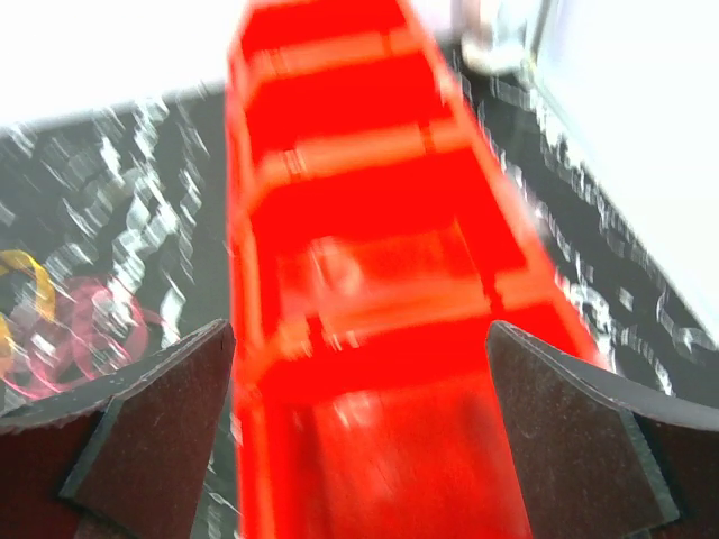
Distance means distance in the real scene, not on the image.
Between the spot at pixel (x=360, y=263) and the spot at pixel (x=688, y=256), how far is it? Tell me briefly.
Close to 9.4 inches.
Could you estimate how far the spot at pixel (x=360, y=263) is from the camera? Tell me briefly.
The depth is 12.9 inches.
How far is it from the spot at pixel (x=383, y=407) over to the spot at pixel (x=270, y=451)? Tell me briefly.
3.0 inches or so.
